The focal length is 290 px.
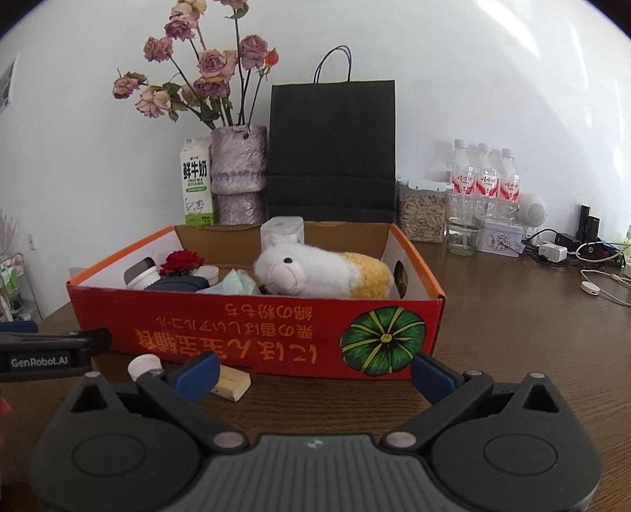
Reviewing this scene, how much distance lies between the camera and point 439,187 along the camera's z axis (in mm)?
514

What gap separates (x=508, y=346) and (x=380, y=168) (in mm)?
404

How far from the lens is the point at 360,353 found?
0.200 metres

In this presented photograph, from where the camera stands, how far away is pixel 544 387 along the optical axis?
0.218ft

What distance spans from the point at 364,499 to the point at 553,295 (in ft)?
1.512

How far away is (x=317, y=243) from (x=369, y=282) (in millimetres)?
179

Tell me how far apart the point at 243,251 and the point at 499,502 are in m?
0.422

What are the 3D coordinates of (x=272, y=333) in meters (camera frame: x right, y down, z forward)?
(-0.030, 0.034, 0.198)

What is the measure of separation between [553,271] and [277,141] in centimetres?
60.8

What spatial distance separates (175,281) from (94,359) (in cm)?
12.4

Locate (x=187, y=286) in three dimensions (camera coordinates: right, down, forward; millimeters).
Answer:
(-130, 2, 278)

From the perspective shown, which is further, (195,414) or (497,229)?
(497,229)

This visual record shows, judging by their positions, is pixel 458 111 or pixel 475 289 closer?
pixel 475 289

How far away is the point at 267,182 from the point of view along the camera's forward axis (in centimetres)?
61.0

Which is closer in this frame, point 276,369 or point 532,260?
point 276,369

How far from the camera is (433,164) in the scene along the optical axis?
0.602 m

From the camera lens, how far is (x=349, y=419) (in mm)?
178

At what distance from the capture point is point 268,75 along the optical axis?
569 millimetres

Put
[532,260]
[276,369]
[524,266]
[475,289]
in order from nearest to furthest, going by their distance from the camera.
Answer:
[276,369] < [475,289] < [524,266] < [532,260]

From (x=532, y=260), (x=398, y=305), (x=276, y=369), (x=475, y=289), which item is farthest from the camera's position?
(x=532, y=260)

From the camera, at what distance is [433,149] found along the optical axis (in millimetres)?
587

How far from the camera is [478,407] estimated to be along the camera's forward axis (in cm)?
7.2

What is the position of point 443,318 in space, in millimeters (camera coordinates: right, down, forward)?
(139, 37, 297)
